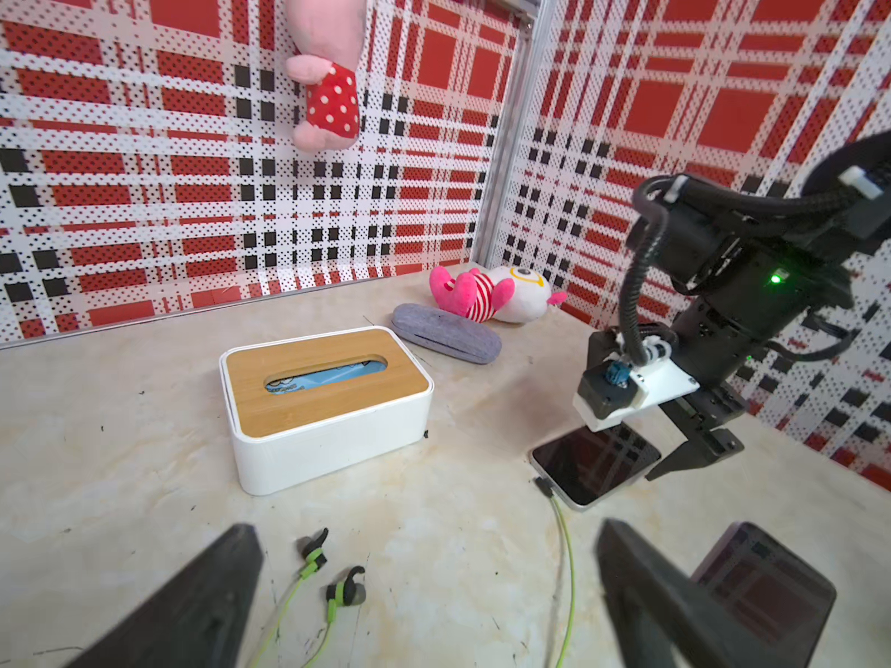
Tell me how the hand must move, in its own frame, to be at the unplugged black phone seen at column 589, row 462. The TCP reaches the unplugged black phone seen at column 589, row 462 after a tool-frame translation of 173 millimetres right, 210 millimetres down and 234 millimetres forward.
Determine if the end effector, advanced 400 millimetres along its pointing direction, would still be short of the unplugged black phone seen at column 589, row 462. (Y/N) N
